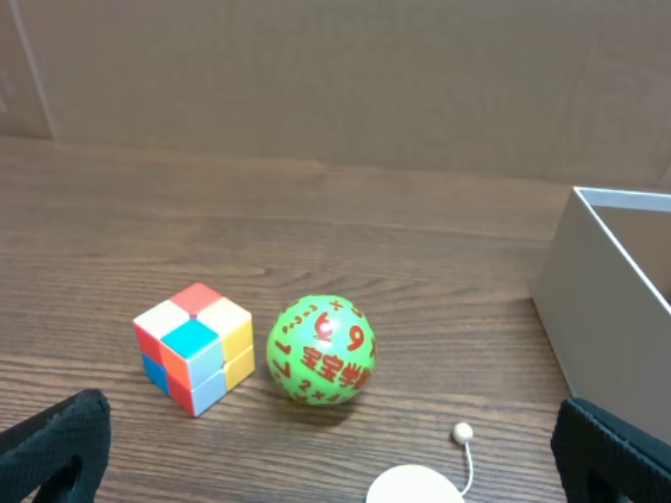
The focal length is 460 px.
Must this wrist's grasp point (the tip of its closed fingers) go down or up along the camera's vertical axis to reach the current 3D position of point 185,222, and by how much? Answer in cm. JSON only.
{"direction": "up", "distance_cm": 6.3}

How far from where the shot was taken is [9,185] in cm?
50.4

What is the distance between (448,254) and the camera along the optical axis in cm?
43.0

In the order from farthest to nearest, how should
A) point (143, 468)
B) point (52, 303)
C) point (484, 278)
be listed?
point (484, 278) > point (52, 303) > point (143, 468)

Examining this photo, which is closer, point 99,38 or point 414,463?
point 414,463

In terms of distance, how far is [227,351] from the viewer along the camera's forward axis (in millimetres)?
265

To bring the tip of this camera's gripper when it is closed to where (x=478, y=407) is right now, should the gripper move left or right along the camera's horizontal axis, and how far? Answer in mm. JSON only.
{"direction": "right", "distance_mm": 91}

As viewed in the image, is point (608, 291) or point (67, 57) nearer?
point (608, 291)

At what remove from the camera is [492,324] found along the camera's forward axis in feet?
1.15

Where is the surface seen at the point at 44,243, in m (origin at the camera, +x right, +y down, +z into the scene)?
(-0.266, -0.007, 0.412)

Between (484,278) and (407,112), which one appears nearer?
(484,278)

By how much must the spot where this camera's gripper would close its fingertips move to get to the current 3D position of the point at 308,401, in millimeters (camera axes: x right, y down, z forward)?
(-15, 52, 163)

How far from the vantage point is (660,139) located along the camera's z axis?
55.3 cm

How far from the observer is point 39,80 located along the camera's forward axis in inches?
22.36

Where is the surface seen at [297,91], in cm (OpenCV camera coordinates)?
(-4.6, -19.5, 55.3)

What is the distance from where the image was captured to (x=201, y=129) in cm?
58.8

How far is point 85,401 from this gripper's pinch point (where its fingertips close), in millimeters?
48

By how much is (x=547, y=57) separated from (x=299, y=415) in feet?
1.56

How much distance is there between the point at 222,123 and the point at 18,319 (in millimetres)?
342

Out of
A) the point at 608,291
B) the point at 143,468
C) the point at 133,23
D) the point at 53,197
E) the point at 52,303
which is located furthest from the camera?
the point at 133,23

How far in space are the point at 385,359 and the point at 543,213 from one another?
305 mm

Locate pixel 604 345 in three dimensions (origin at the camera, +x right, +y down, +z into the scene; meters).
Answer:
(0.156, 0.055, 0.260)

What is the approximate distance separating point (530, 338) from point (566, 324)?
0.114 feet

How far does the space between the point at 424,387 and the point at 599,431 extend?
0.22 m

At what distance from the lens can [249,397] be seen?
0.28 meters

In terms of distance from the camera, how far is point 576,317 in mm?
298

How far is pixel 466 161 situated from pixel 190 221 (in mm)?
352
